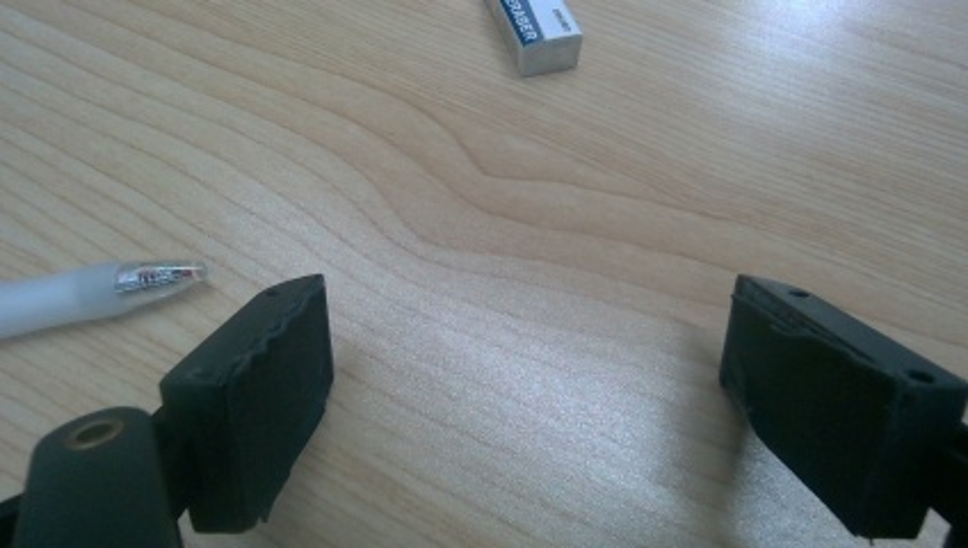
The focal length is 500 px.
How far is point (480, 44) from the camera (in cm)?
15.3
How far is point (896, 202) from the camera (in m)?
0.12
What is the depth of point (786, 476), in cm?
9.4
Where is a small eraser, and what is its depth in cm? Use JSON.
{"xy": [526, 28], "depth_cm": 14.0}
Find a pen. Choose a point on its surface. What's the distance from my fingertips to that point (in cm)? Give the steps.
Where the fingertips would meet: at (522, 302), depth ≈ 11.2 cm
Pen: at (94, 291), depth ≈ 10.4 cm
Forward = object depth - fingertip depth = 10.4 - 11.2 = -0.8 cm
Right of the fingertips ≈ -9.1 cm
Down from the fingertips ≈ -0.3 cm
Distance = √(forward² + right² + down²) = √((-0.8)² + (-9.1)² + (-0.3)²) = 9.1 cm
